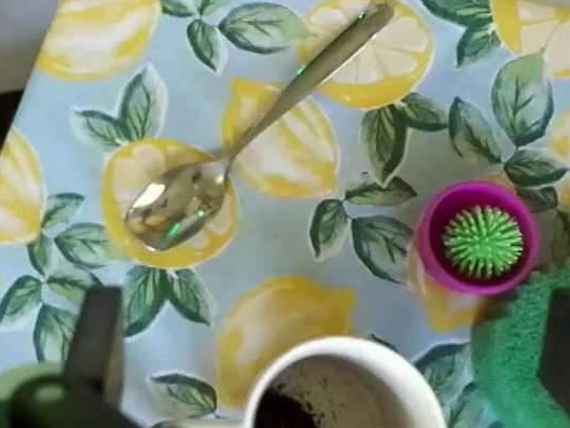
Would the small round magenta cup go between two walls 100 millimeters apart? yes
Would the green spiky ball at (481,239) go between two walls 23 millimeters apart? no
